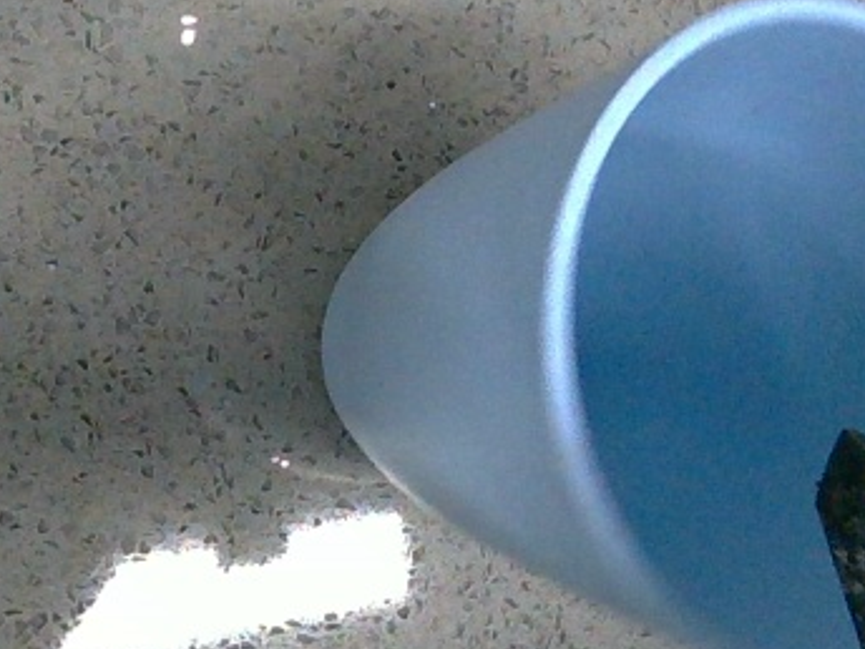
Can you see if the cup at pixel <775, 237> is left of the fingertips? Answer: no
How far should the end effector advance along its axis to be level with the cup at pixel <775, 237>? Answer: 0.058 m
